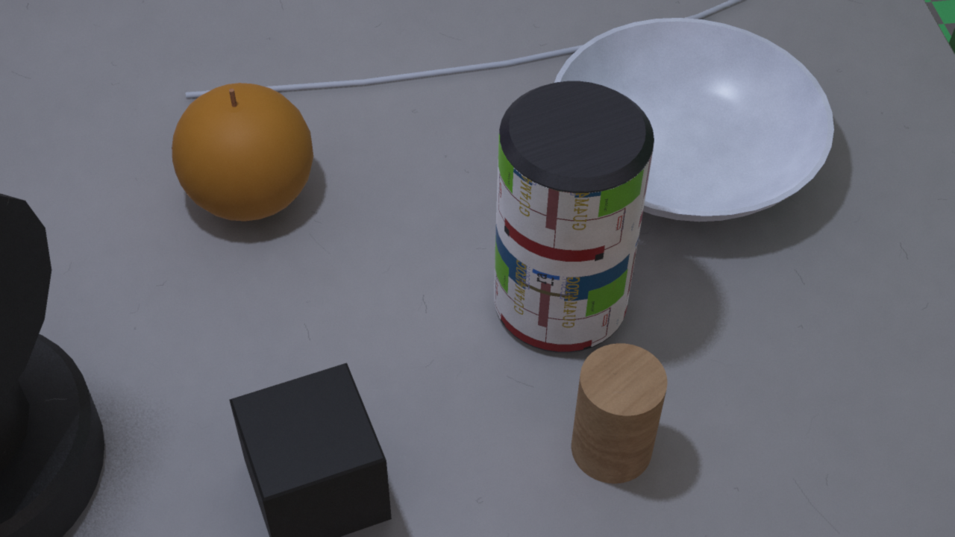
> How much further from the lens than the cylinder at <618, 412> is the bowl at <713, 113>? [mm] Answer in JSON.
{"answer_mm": 187}
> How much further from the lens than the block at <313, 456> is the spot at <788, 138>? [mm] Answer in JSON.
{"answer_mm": 170}
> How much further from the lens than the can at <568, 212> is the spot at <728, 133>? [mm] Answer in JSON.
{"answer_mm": 173}
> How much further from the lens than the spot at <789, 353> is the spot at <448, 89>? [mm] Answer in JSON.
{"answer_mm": 114}
